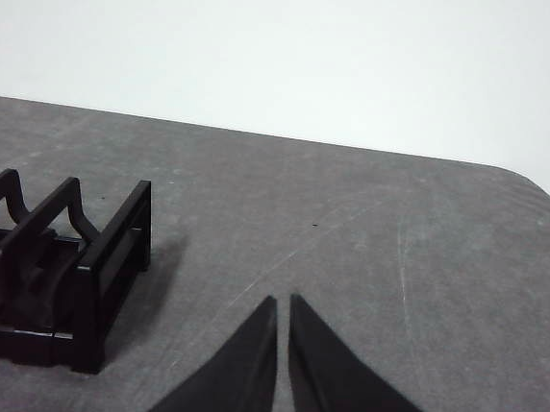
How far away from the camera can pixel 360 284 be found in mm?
387

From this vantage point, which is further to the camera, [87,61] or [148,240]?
[87,61]

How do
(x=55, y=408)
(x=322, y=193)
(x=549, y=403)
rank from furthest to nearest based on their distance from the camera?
1. (x=322, y=193)
2. (x=549, y=403)
3. (x=55, y=408)

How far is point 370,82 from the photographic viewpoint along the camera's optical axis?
690 millimetres

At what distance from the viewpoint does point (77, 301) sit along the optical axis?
24.2 cm

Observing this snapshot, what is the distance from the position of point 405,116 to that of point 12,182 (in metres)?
0.578

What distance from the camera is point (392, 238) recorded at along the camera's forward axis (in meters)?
0.471

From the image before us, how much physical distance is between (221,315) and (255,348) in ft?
0.808

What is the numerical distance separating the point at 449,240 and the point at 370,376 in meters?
0.447

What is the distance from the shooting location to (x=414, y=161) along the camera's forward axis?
72.1 cm

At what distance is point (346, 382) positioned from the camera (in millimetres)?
77

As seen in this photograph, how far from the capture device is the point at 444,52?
66.7 centimetres

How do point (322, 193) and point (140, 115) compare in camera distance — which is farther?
point (140, 115)

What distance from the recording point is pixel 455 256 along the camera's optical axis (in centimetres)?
45.6

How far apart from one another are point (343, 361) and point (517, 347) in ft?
1.065

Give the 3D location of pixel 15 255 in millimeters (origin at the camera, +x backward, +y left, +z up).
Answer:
(-250, 147, -28)

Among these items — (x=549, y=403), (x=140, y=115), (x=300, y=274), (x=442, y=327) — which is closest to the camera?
(x=549, y=403)

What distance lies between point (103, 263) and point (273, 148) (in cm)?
45.4

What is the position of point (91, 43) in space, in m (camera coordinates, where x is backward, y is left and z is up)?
(-0.680, 0.284, 0.252)

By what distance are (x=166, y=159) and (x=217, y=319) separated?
308 mm

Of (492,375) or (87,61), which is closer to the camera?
(492,375)

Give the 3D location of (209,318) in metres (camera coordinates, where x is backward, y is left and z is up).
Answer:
(-0.323, 0.049, -0.084)

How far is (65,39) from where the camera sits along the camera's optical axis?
0.679 m
